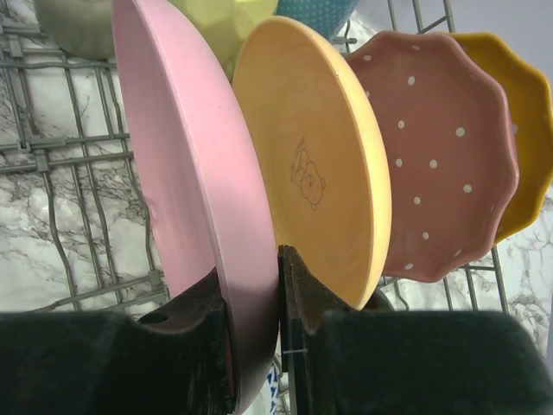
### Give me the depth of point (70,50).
It's about 254mm away.

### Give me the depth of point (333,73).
It's about 145mm away.

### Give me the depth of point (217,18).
It's about 213mm away.

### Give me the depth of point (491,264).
It's about 504mm away.

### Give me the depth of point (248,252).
It's about 94mm away.

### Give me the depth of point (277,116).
It's about 255mm away.

